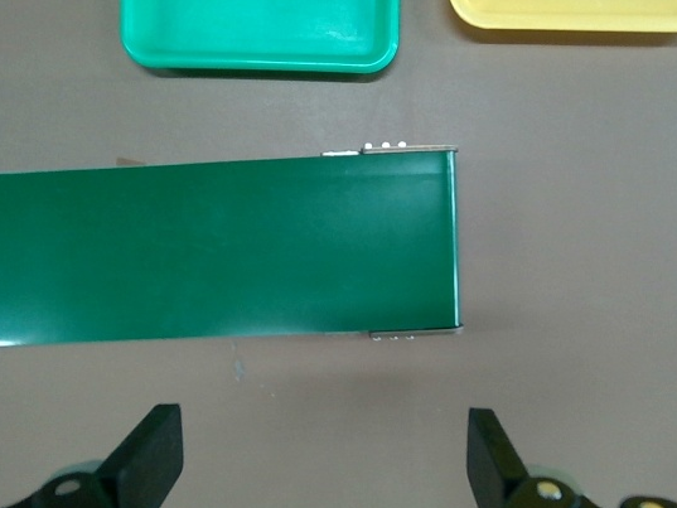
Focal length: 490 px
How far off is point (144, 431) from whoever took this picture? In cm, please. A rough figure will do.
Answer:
13
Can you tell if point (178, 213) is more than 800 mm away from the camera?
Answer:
No
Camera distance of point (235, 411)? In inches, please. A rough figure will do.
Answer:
20
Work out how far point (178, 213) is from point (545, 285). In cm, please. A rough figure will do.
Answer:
35
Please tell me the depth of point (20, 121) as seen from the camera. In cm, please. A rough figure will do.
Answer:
49
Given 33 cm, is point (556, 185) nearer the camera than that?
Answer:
No
